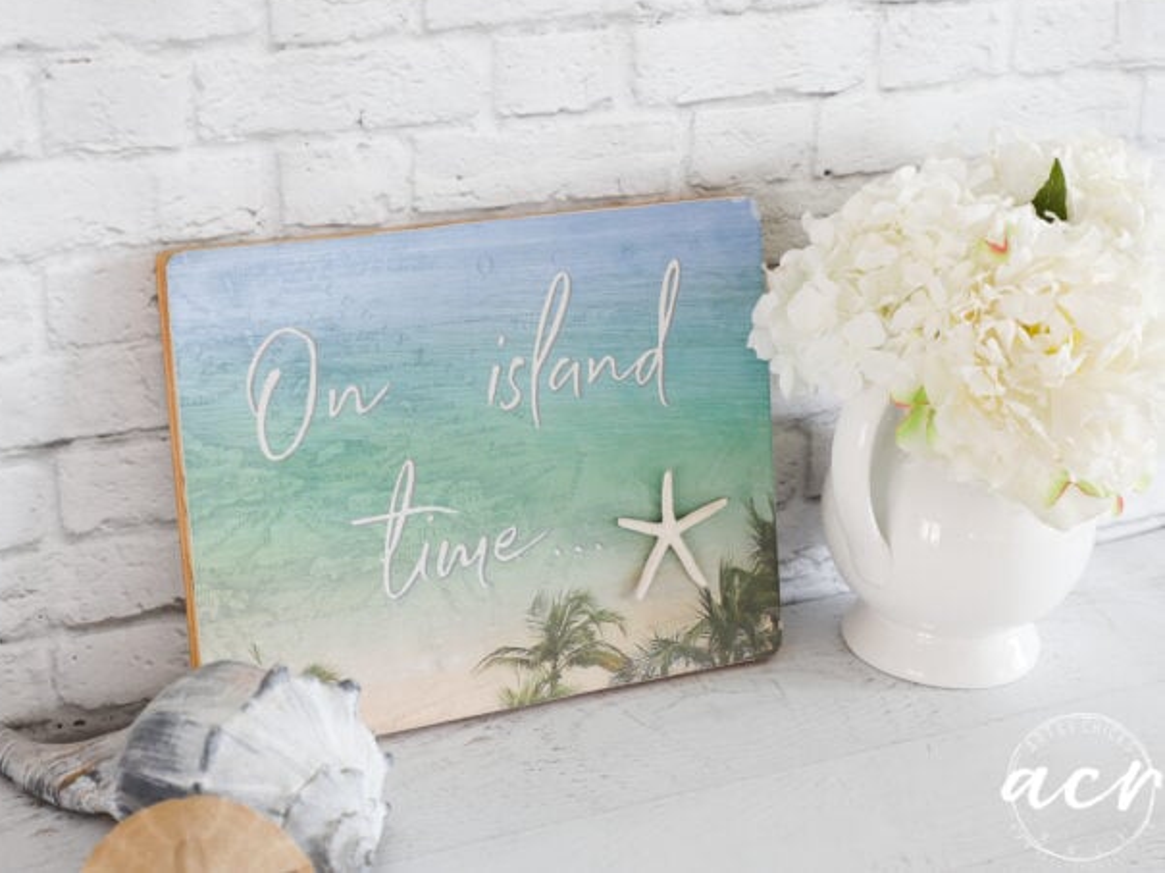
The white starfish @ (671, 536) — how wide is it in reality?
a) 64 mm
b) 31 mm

a) 64 mm

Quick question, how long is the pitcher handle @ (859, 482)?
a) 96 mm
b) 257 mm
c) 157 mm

a) 96 mm

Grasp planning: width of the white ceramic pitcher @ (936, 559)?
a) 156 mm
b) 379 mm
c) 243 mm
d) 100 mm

a) 156 mm

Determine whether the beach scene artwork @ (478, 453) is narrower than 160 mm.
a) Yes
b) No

b) No

